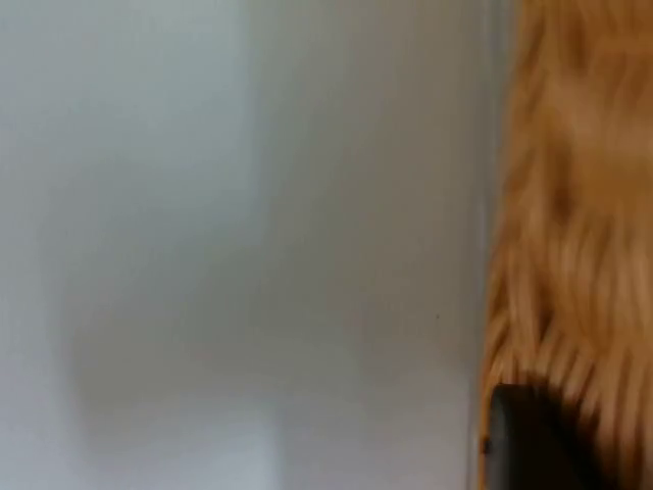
Query: Depth check: which is nearer the camera, point (464, 92) or point (586, 117)?
a: point (464, 92) b: point (586, 117)
Result: b: point (586, 117)
Query: Quick sanity check: point (27, 129) more than 20 centimeters out from the camera?
a: Yes b: No
Result: b: No
Query: Camera distance of point (169, 355)?
a: 11.2 centimeters b: 16.5 centimeters c: 7.6 centimeters d: 24.2 centimeters
Result: a: 11.2 centimeters
Query: What is the Euclidean distance between point (251, 84) and point (161, 405)?
a: 10.7 centimeters b: 6.0 centimeters
Result: b: 6.0 centimeters
Query: How far is point (157, 159) from me, looking through this camera?
a: 10.6 centimeters b: 17.9 centimeters c: 30.3 centimeters
Result: a: 10.6 centimeters
